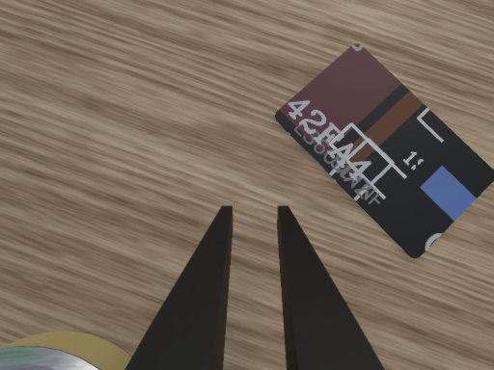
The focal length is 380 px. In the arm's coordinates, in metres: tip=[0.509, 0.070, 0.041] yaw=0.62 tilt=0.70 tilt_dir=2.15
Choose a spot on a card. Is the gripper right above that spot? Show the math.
Card: pixel (386, 149)
Where the gripper would land if lowered vertically: (252, 221)
Gap right in the picture ≈ 0.058 m
Gap up in the picture ≈ 0.032 m
Picture right, in the arm's axes = (cos(yaw), sin(yaw)) = (cos(0.62), sin(0.62)) = (0.814, 0.581)
Picture up, in the arm's axes = (-sin(yaw), cos(yaw)) = (-0.581, 0.814)
Move = gap right × picture right + gap up × picture up = 0.058 × (0.814, 0.581) + 0.032 × (-0.581, 0.814) = (0.029, 0.060) m
New position = tip + move = (0.509, 0.070) + (0.029, 0.060) = (0.538, 0.130) m
Distance to move = √(0.029² + 0.060²) = 0.067 m
Lined up (within 0.02 m)? 0.067 ≥ 0.02, so no
